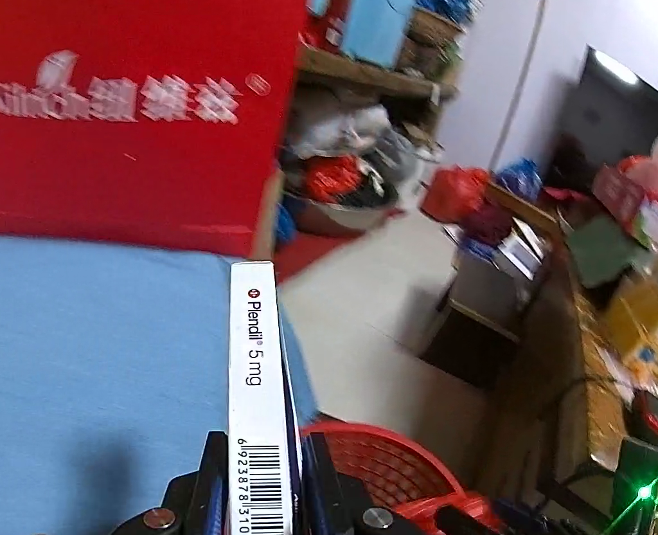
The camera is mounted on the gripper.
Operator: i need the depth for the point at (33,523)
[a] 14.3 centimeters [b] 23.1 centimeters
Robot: [a]
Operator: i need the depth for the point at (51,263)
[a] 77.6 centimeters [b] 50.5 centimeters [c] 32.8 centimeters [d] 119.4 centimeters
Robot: [c]
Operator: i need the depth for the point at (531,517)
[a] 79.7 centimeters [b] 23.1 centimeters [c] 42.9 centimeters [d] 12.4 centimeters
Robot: [b]
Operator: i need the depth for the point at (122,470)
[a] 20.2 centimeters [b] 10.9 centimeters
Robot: [a]
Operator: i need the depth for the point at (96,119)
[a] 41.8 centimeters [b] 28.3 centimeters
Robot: [b]
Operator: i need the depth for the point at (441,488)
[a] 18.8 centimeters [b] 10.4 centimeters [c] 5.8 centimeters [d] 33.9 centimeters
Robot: [d]
